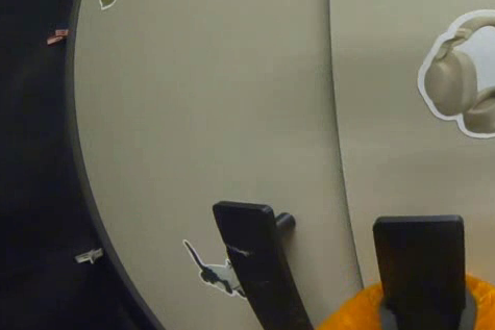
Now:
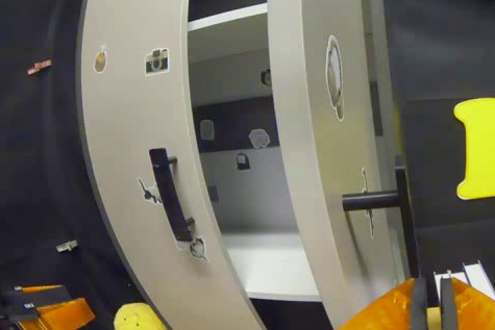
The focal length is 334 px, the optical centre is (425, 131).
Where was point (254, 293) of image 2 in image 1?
out of view
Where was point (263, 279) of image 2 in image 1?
hidden
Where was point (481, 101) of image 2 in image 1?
out of view
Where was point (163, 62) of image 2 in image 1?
out of view
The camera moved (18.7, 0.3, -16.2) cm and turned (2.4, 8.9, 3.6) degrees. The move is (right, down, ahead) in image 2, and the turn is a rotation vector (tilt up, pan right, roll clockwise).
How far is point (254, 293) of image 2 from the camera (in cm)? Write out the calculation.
In image 1: out of view, so can't triangulate
Estimated depth: about 42.9 cm
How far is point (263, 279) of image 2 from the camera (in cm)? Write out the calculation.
In image 1: hidden, so can't triangulate
Estimated depth: about 47.0 cm
